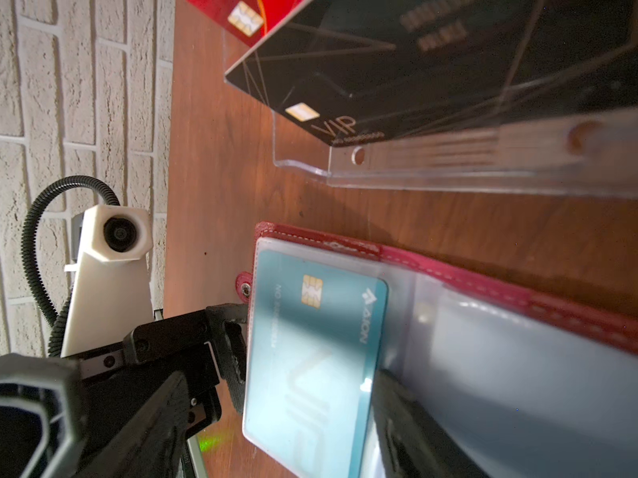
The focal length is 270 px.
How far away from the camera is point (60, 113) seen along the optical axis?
1.208 ft

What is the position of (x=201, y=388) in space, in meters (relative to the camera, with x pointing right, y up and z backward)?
(-0.075, -0.089, -0.163)

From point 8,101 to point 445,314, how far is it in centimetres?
58.5

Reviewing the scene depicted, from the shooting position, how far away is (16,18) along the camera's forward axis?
313 millimetres

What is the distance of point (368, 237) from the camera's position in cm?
11.0

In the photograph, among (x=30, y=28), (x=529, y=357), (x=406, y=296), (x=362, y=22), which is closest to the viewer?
(x=362, y=22)

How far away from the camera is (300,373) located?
0.108 meters

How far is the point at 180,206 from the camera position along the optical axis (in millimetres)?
356

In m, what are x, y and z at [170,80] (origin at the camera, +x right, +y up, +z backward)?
(-0.276, 0.275, -0.458)

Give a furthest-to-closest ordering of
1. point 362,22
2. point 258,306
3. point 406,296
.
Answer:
point 258,306 → point 406,296 → point 362,22

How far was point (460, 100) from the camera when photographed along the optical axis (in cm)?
6.8

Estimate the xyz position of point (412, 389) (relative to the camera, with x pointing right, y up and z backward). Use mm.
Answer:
(28, -44, -91)

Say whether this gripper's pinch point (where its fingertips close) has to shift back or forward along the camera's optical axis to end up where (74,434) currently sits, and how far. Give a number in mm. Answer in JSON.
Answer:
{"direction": "back", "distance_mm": 35}

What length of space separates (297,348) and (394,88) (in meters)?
0.089

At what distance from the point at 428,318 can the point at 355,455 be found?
5.5cm

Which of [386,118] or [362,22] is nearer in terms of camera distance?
[362,22]

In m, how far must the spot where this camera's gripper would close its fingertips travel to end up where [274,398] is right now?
0.028

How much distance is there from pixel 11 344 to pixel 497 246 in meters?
0.695

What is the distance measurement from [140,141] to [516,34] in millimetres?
559

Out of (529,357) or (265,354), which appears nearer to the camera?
(529,357)

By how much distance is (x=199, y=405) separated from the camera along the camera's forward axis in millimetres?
163

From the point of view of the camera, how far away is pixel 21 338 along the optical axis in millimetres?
410

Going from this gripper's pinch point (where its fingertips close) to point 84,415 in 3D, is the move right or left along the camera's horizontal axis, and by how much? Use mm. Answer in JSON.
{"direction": "left", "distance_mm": 45}

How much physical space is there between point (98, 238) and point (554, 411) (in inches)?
7.67

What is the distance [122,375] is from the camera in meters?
0.131

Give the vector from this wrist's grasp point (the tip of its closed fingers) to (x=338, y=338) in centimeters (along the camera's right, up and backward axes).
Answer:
(2.1, 1.5, -0.6)

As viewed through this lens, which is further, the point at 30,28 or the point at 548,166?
the point at 30,28
